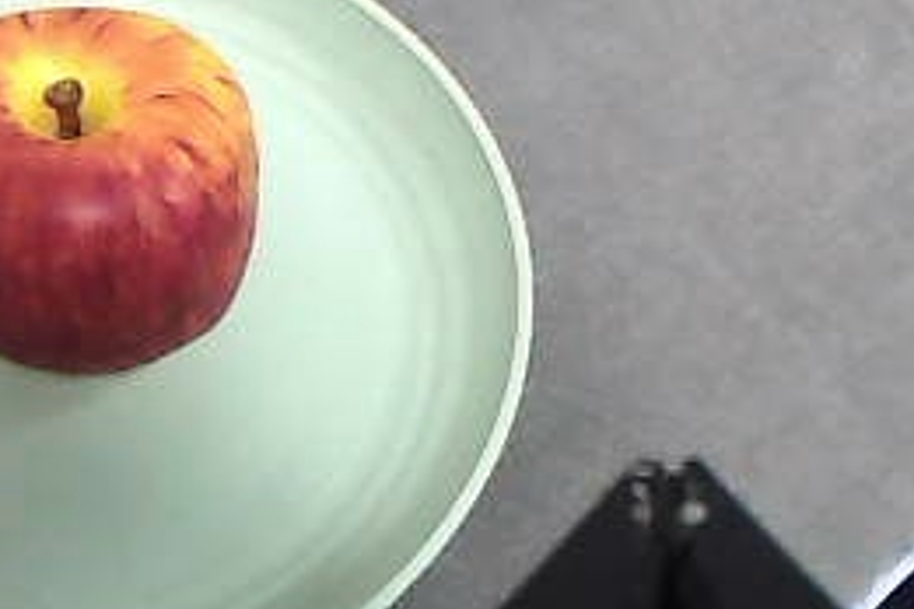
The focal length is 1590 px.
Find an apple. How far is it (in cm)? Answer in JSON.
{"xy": [75, 148], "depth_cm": 30.2}
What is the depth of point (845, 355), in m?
0.406
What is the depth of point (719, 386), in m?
0.392
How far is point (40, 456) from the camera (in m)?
0.335
